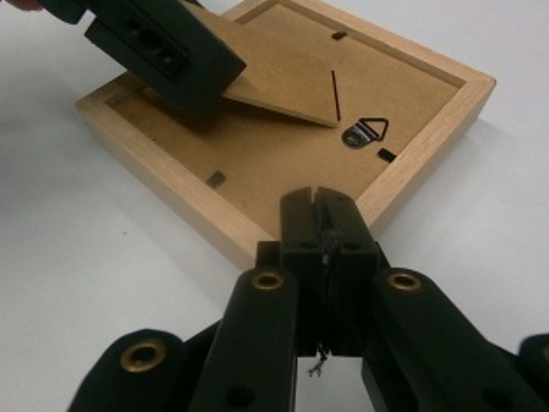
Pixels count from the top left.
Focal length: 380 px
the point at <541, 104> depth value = 18.4 cm
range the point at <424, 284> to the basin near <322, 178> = no basin visible
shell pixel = not in the image
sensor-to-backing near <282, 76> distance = 14.4 cm
